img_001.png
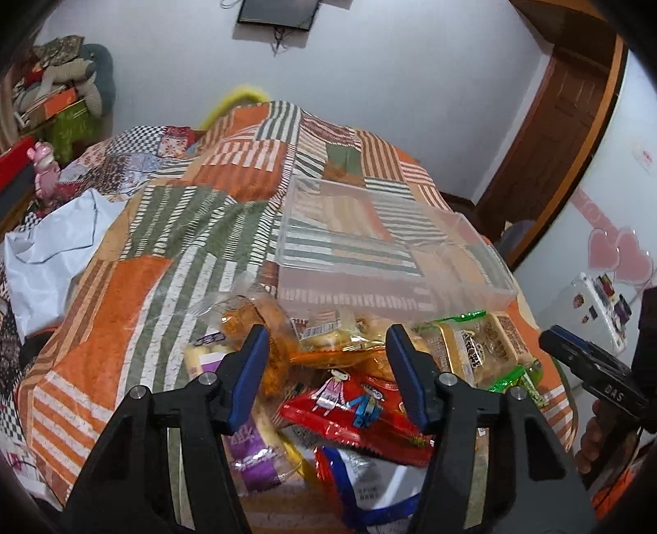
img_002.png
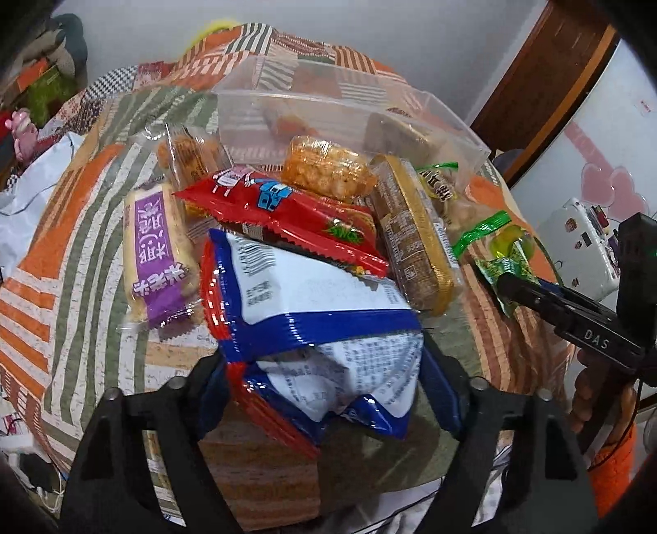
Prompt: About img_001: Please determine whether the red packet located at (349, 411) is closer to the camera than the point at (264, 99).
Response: yes

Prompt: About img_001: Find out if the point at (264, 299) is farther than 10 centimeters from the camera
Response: yes

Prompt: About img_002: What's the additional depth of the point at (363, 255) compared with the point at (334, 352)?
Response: about 2.1 centimeters

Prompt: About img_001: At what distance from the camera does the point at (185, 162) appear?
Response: about 44.4 centimeters

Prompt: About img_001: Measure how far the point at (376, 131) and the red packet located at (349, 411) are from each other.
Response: about 175.2 centimeters

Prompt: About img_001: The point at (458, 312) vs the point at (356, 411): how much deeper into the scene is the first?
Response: about 12.3 centimeters

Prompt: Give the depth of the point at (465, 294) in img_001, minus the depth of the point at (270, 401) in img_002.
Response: 15.0 centimeters

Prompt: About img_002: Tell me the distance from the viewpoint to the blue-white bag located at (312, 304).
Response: about 7.8 centimeters

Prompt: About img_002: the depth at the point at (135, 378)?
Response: about 9.1 centimeters

